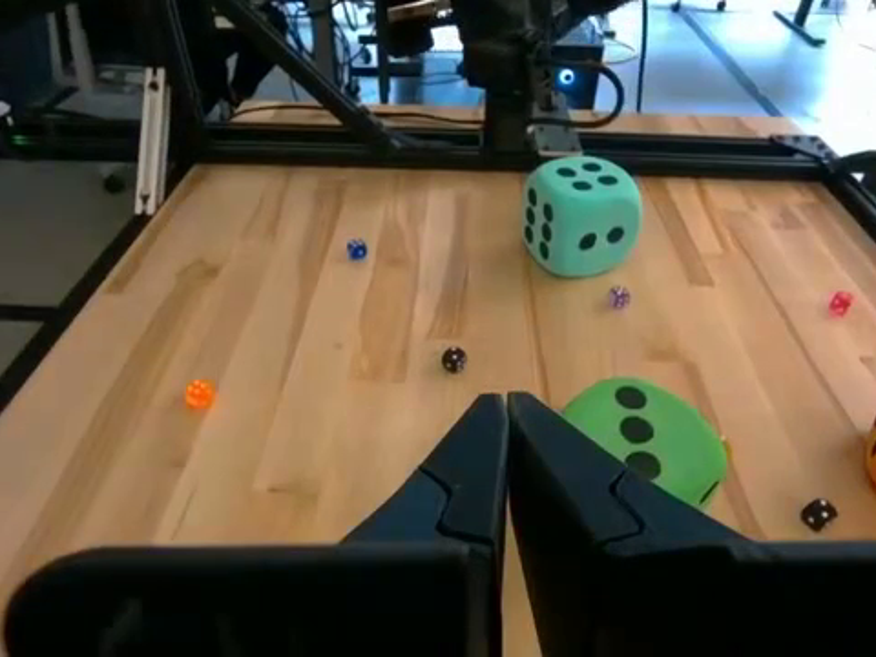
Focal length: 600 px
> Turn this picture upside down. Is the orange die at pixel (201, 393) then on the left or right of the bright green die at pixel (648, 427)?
right
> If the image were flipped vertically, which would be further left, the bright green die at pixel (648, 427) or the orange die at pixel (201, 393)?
the orange die
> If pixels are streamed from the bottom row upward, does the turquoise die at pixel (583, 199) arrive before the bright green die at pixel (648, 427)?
no
